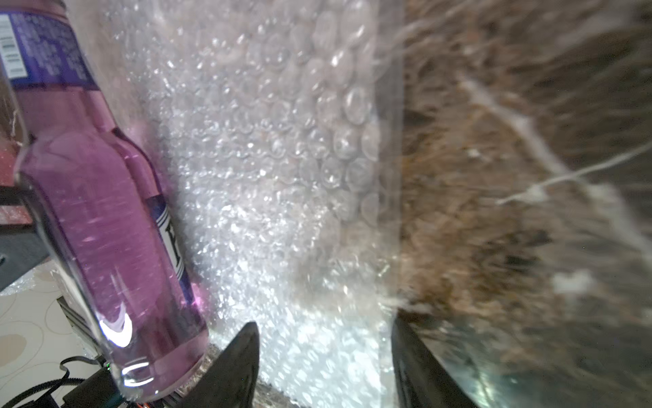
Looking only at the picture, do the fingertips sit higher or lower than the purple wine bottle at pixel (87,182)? The fingertips are lower in the picture.
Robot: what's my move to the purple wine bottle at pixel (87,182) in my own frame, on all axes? You'd move 12.0 cm left, 4.5 cm up and 4.3 cm forward.
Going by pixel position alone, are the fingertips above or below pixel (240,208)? The fingertips appear below pixel (240,208) in the frame.
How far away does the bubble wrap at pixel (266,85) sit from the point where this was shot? It's about 9.0 cm away.
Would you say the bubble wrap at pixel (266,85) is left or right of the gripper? It's left for the bubble wrap at pixel (266,85).
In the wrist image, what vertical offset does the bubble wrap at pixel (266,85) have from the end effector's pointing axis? Nudge it 8.6 cm up.
